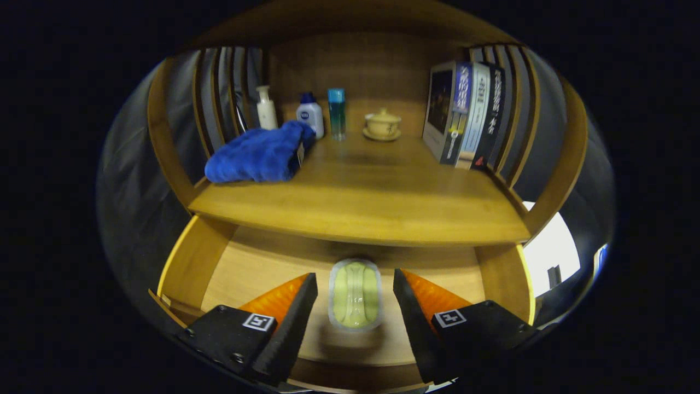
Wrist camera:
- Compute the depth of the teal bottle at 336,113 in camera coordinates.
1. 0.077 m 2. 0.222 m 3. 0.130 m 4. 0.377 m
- 4
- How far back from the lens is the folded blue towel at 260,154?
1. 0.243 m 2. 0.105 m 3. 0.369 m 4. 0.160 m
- 1
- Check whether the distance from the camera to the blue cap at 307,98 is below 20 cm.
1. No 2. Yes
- 1
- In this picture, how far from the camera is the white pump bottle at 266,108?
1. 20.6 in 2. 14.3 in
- 2
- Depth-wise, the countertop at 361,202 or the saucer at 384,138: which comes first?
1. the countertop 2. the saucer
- 1
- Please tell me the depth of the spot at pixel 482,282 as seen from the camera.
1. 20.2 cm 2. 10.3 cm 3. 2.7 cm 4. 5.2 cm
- 1
